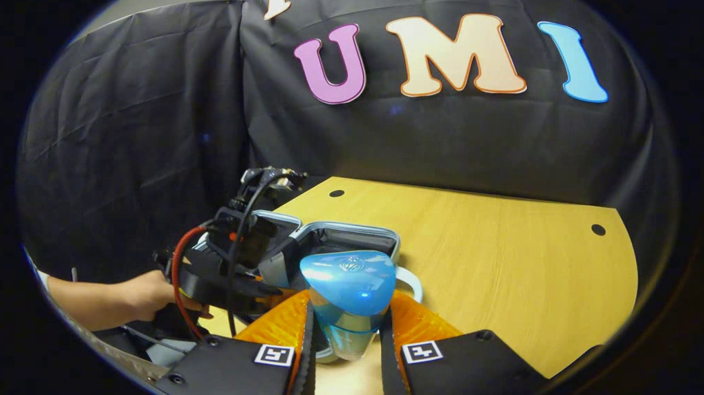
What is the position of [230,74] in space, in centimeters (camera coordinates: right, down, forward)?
(-59.1, -67.5, 80.1)

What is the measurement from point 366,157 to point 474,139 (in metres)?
0.374

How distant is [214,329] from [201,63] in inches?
45.47

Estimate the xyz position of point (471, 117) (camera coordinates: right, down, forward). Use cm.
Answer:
(33.7, -25.1, 51.4)

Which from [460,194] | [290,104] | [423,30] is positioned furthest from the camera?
[290,104]

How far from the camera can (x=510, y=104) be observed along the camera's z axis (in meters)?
0.436

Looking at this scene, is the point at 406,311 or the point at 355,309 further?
the point at 406,311

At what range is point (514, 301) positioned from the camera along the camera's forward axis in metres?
0.276

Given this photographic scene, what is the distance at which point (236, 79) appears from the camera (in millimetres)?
835

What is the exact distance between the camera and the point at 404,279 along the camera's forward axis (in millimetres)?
350

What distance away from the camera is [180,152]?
0.767m

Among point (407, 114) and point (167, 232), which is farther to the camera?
point (167, 232)

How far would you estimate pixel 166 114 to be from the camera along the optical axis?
2.204 feet

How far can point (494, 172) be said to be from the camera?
0.560m

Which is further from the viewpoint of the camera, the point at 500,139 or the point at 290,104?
the point at 290,104

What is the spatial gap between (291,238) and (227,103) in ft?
2.799

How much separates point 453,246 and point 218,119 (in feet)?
3.533

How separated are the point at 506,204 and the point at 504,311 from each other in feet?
1.309

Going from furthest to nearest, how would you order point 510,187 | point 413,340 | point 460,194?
point 460,194 > point 510,187 > point 413,340

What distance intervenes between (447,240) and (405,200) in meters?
0.232

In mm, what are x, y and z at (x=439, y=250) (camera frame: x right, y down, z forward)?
(197, 136, 458)

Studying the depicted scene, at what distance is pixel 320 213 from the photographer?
2.293 ft

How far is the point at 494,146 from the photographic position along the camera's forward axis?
0.523 metres
